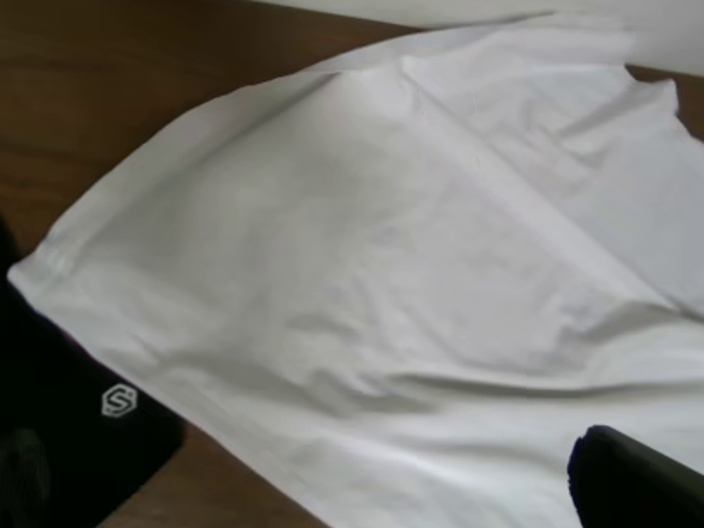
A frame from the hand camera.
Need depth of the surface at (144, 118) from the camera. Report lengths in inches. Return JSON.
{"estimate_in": 13.4}

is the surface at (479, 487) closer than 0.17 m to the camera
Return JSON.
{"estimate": false}

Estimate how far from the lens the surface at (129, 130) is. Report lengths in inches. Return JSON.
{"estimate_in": 13.2}

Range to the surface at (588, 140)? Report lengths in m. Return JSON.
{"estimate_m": 0.436}

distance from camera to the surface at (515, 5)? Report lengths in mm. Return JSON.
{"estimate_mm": 391}

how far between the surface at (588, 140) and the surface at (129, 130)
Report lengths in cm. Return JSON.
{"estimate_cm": 33.5}

